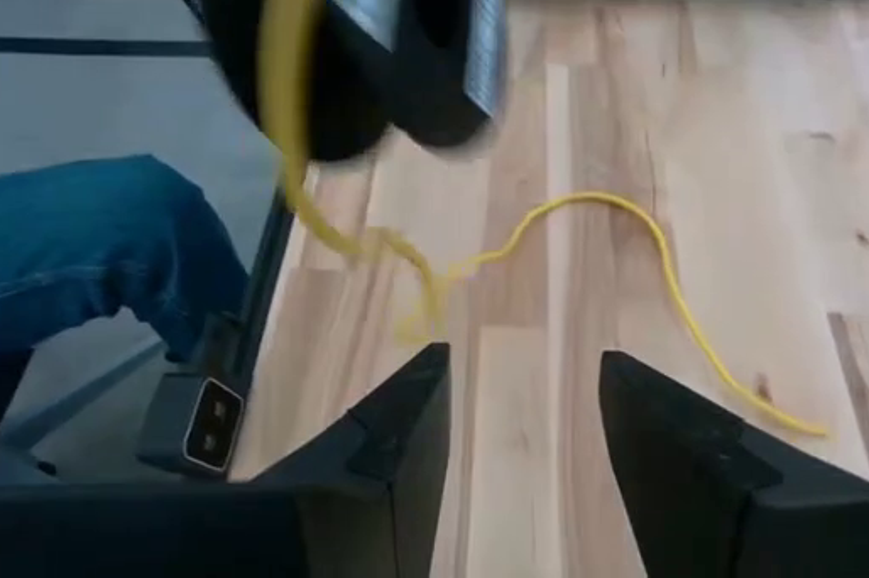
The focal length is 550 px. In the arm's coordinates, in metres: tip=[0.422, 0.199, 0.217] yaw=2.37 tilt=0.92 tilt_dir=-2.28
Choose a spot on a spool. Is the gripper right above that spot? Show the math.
Spool: pixel (357, 54)
Where the gripper would land: (530, 526)
Error right in the picture ≈ -0.027 m
Error up in the picture ≈ 0.038 m
Picture right, in the arm's axes = (cos(yaw), sin(yaw)) = (cos(2.37), sin(2.37)) = (-0.717, 0.697)
Picture up, in the arm's axes = (-sin(yaw), cos(yaw)) = (-0.697, -0.717)
Move = error right · picture right + error up · picture up = -0.027 · (-0.717, 0.697) + 0.038 · (-0.697, -0.717) = (-0.007, -0.046) m
Target = tip + move = (0.422, 0.199) + (-0.007, -0.046) = (0.415, 0.153) m
Distance to move = √((-0.007)² + (-0.046)²) = 0.047 m
Lined up (within 0.02 m)? 0.047 ≥ 0.02, so no
